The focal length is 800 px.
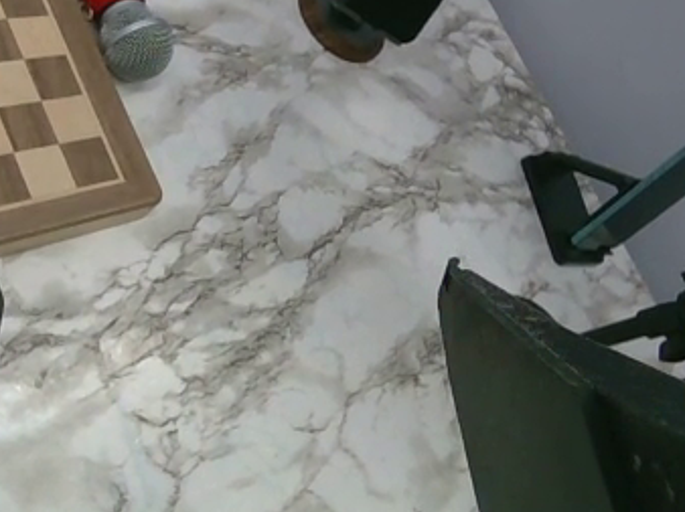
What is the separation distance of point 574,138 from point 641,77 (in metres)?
0.097

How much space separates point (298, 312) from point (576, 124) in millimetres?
475

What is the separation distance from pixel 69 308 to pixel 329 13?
0.369 m

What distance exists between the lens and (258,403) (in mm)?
521

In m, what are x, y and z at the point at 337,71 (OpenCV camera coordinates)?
(-0.005, -0.161, 0.688)

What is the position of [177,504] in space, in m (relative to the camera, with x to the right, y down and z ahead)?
(-0.096, 0.144, 0.463)

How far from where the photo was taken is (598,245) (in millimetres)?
792

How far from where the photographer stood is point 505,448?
0.392 feet

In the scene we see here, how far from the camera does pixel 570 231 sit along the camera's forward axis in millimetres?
788

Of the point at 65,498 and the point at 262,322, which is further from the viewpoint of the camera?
the point at 262,322

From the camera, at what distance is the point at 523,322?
11.8 cm

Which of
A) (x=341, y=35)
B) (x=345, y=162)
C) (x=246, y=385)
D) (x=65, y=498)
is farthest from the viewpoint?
(x=341, y=35)

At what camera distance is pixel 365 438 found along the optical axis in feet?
1.853

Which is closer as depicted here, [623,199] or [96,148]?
[96,148]

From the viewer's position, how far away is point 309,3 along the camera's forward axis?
694 mm

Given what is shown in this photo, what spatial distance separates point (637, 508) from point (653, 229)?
2.810ft

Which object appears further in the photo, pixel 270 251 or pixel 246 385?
pixel 270 251

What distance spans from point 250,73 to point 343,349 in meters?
0.228

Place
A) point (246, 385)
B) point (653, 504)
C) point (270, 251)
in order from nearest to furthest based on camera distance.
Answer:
point (653, 504) < point (246, 385) < point (270, 251)

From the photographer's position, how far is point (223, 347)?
520 millimetres

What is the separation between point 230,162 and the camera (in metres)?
0.578

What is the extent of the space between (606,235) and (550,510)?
2.327ft

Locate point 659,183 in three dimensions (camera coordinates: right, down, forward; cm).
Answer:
(26.9, -6.4, 70.8)
